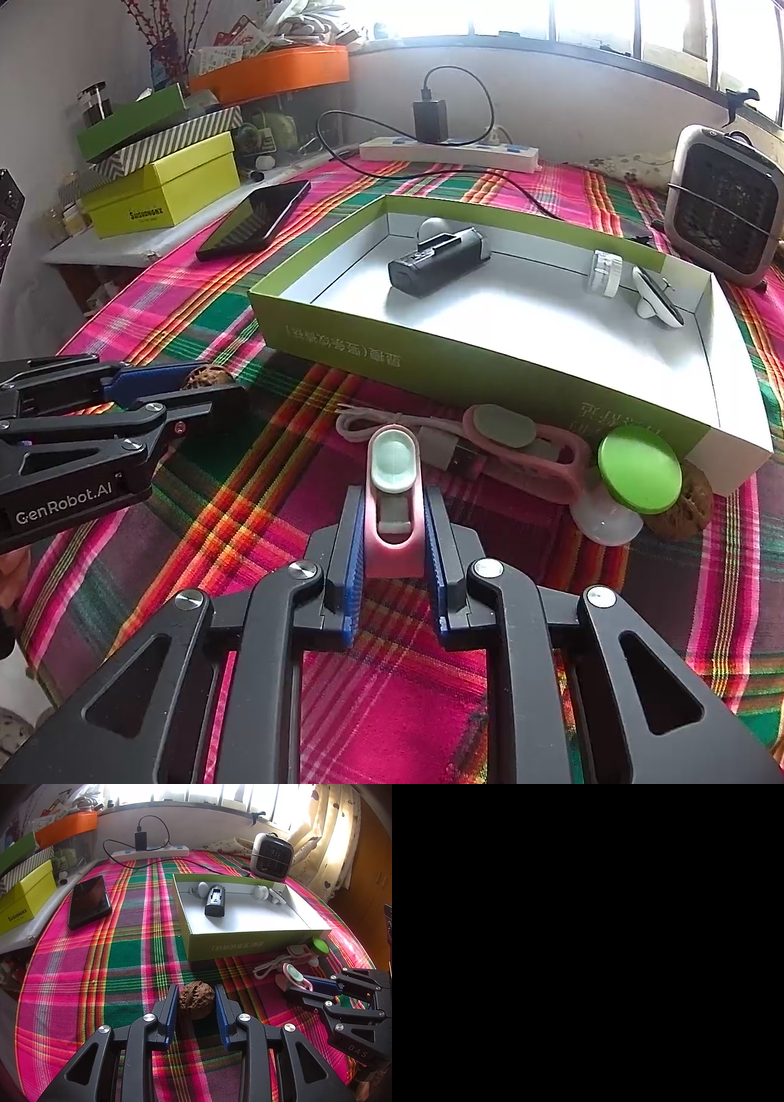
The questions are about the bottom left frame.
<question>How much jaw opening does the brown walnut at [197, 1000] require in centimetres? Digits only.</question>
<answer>2.8</answer>
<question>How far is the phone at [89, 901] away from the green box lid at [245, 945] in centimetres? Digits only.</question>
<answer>23.8</answer>
